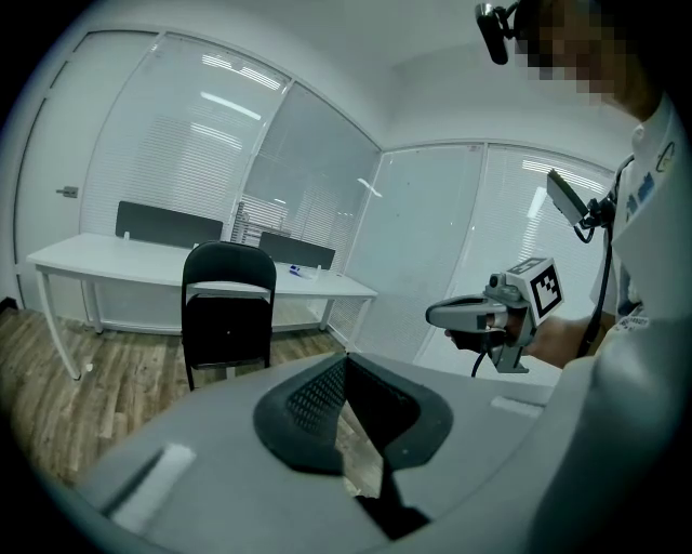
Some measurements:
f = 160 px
<question>The point at (309,201) closer than the point at (384,159)? Yes or no?</question>
<answer>Yes.</answer>
<question>Tell me the distance between the camera and the point at (269,291). Report lengths in centimetres. A rough figure will do.</question>
<answer>82</answer>
<question>What's farther from the viewpoint: the point at (429,340) or the point at (410,289)?</question>
<answer>point at (410,289)</answer>
<question>which is nearer, the point at (305,316) or the point at (479,209)</question>
<answer>point at (479,209)</answer>
<question>Say how far the point at (384,159) is from the point at (479,209). Report lengths in centimetres. A rough figure will do.</question>
<answer>125</answer>
